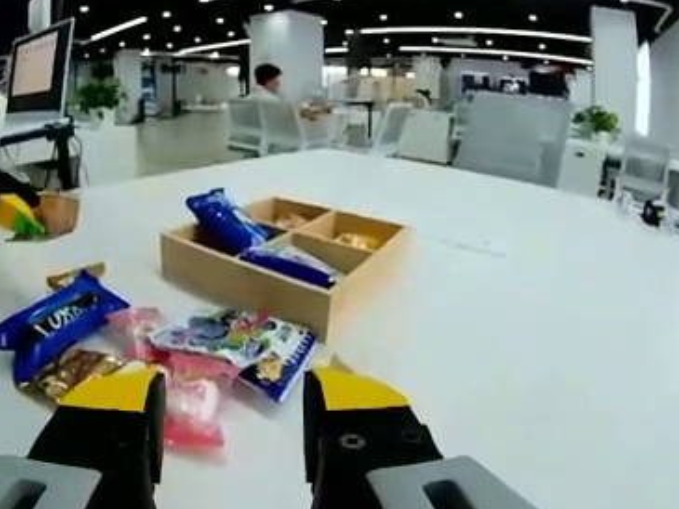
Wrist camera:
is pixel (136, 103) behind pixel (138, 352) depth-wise yes
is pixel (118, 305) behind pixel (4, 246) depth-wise no
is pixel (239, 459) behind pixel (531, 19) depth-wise no
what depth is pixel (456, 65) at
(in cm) 532.8
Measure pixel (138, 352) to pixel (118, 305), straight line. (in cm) 6.8
